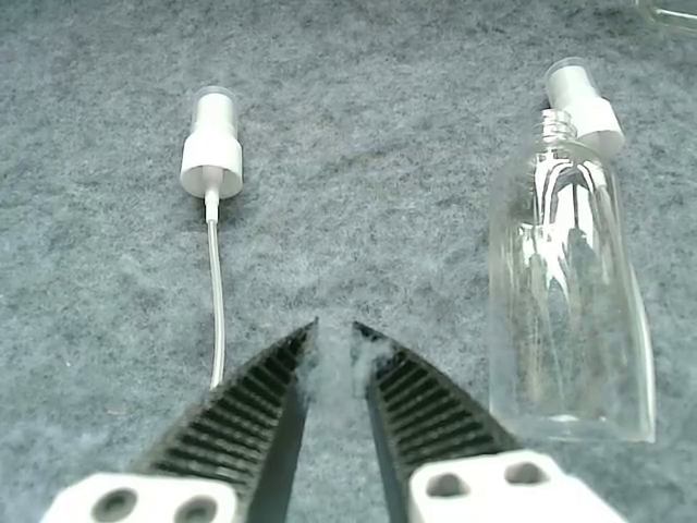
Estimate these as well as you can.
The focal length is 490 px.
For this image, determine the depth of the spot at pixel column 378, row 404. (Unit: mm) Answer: 104mm.
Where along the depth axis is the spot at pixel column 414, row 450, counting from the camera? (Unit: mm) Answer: 89mm.
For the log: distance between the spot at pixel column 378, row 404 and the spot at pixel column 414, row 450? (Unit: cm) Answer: 1.6cm.
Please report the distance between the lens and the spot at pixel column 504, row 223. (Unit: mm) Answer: 188mm.
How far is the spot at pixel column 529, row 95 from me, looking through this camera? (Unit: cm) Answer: 21.6cm.
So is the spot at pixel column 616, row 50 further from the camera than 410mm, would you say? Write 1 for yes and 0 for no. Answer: 0
